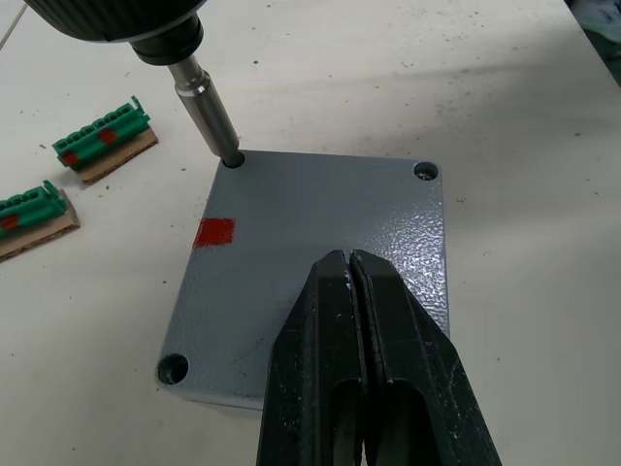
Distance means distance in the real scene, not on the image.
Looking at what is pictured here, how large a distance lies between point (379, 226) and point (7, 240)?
0.174 m

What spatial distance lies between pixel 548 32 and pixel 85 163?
11.34 inches

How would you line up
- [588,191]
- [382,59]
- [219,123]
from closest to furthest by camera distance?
[219,123] → [588,191] → [382,59]

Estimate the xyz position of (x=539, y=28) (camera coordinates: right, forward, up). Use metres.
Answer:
(0.149, 0.243, 0.131)

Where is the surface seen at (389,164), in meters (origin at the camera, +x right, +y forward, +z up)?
(0.025, 0.119, 0.021)

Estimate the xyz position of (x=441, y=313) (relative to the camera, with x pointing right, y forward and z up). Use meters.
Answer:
(0.031, 0.092, -0.020)

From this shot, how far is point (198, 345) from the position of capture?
0.093 m

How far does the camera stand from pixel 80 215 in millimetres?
187

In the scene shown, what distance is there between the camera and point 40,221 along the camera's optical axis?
17.7cm

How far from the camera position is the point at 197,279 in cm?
10.3

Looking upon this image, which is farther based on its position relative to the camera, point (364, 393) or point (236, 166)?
point (236, 166)

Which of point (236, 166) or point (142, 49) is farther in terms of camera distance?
point (236, 166)

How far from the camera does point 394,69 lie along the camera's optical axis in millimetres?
230

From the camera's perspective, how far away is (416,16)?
0.256 meters

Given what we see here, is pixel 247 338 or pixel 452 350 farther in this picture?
pixel 247 338

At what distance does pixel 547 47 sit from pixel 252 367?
26.2 cm

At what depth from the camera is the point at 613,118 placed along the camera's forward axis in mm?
205

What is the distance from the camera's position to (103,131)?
19.1cm

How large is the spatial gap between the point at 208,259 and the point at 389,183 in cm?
5.8

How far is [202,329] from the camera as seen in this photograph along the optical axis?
0.310 ft

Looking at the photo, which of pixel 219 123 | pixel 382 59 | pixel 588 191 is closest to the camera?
pixel 219 123

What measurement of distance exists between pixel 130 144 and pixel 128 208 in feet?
0.129

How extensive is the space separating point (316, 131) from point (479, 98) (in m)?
0.096
